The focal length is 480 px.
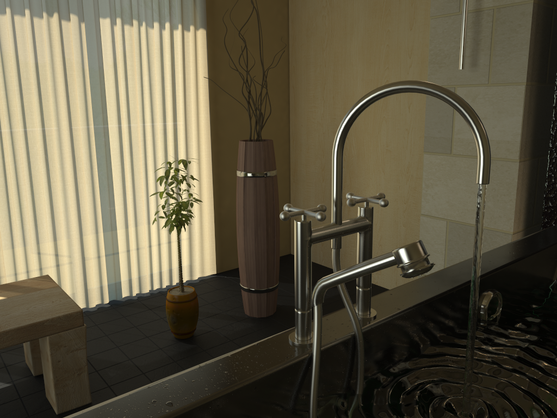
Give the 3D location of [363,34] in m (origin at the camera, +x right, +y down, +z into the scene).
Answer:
(0.51, -1.02, 2.94)

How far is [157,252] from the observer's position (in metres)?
3.04

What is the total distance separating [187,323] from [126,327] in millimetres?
411

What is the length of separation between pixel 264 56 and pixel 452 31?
1.52m

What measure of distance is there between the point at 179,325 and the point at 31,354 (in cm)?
66

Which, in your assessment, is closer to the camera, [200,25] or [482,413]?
[482,413]

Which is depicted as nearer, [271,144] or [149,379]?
[149,379]

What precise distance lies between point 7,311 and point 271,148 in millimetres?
1408

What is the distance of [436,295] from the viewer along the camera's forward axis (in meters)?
1.07

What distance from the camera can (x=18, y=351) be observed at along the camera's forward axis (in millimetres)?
2354

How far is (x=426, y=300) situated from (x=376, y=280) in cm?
213

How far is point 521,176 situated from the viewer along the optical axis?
2.02m

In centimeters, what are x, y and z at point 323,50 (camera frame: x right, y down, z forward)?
(30, -101, 322)

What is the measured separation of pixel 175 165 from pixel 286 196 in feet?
3.23

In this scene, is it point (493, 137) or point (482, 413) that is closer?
point (482, 413)

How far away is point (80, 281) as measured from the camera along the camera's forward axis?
2762 mm

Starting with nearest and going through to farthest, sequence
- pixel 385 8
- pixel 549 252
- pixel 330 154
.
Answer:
pixel 549 252
pixel 385 8
pixel 330 154

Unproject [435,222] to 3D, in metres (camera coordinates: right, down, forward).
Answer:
(0.76, 0.10, 2.34)

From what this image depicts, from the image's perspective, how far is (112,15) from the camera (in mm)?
2632

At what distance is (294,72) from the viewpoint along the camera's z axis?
11.4 feet

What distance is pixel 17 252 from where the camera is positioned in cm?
252

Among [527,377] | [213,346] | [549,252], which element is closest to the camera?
[527,377]

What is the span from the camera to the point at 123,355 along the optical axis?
230 centimetres
